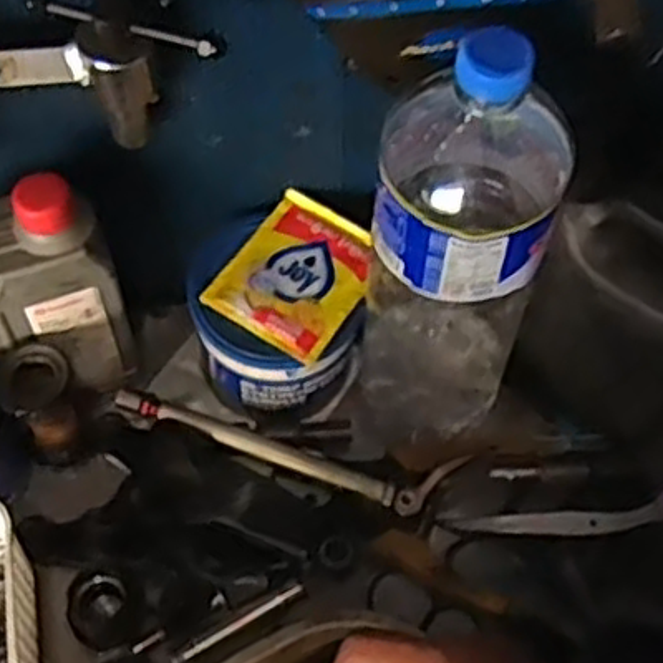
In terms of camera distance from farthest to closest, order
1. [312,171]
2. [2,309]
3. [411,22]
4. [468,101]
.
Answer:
[312,171] → [2,309] → [411,22] → [468,101]

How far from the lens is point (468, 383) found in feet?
2.188

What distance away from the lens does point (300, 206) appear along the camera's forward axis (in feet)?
2.033

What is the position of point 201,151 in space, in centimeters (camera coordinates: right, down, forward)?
(-7.5, -10.4, 57.8)

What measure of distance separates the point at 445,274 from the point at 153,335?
28.9cm

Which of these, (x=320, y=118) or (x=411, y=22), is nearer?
(x=411, y=22)

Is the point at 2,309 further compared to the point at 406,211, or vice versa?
the point at 2,309

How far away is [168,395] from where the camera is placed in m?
0.659

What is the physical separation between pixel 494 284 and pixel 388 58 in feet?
0.414

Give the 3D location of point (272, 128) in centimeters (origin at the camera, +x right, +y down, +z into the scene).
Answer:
(-3.4, -11.6, 57.2)

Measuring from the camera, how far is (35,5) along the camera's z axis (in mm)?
458

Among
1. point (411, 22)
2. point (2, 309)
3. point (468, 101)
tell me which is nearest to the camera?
point (468, 101)

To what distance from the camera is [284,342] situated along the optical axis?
22.65 inches

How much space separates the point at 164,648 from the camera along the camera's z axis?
1.880 feet

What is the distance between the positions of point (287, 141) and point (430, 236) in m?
0.159

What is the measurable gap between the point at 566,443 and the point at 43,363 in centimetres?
33.2

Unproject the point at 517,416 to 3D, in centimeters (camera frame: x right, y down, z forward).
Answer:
(12.2, 5.6, 66.0)

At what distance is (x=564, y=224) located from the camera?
0.540 metres

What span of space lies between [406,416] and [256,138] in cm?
20.2

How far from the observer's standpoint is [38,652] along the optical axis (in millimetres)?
567

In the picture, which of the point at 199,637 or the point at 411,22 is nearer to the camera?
the point at 411,22

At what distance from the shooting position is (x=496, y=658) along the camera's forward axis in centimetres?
40.9

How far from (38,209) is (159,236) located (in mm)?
141
